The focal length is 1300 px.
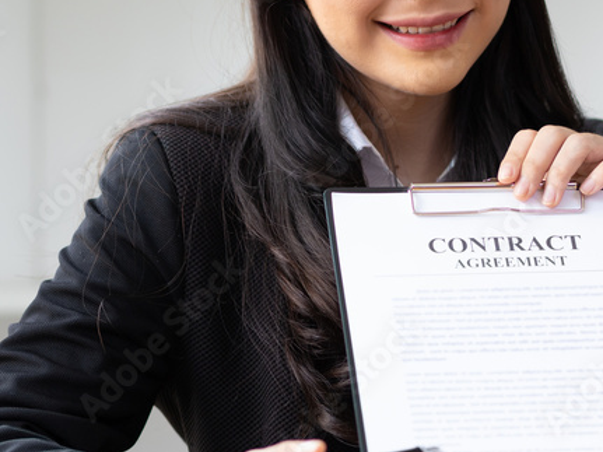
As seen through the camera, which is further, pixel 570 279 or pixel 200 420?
pixel 200 420

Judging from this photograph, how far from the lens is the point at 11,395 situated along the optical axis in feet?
3.82

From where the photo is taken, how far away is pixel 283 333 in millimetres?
1326

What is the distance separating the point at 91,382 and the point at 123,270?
13 centimetres

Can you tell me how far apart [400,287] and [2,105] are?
1572 millimetres

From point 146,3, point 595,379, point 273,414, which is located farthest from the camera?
point 146,3

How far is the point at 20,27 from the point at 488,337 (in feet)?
5.67

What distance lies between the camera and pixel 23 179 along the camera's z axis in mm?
2558

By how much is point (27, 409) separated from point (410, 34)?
20.8 inches

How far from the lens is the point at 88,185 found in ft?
8.41

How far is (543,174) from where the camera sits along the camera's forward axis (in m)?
1.08

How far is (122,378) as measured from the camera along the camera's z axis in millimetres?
1279

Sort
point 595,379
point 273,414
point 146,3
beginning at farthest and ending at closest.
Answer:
point 146,3, point 273,414, point 595,379

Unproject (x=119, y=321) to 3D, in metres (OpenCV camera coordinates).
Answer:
(-0.18, 0.09, 1.28)

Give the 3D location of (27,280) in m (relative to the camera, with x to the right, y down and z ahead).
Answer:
(-0.51, 0.10, 2.42)

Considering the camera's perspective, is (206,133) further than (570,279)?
Yes

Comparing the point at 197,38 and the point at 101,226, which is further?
the point at 197,38

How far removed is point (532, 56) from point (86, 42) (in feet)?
4.38

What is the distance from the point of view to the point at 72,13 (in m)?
2.63

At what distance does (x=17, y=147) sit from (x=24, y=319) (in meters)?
1.28

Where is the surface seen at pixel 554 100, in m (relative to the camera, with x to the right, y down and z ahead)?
(0.29, -0.15, 1.52)

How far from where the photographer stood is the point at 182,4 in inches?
104

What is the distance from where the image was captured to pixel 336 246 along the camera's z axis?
102 cm
